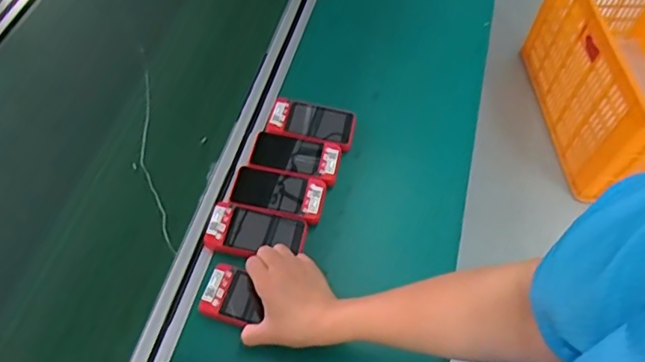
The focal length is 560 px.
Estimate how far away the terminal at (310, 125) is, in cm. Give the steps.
Edges: (270, 112), (354, 134)
True size ≈ 12.3 cm
Size in the image = √((354 − 270)² + (134 − 112)²) = 87 px
Distance = focal length × true size / size in the image = 560 × 12.3 / 87 = 79.2 cm
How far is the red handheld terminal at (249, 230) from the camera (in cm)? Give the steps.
Edges: (207, 224), (304, 246)
True size ≈ 12.4 cm
Size in the image = √((304 − 207)² + (246 − 224)²) = 99 px
Distance = focal length × true size / size in the image = 560 × 12.4 / 99 = 70.1 cm
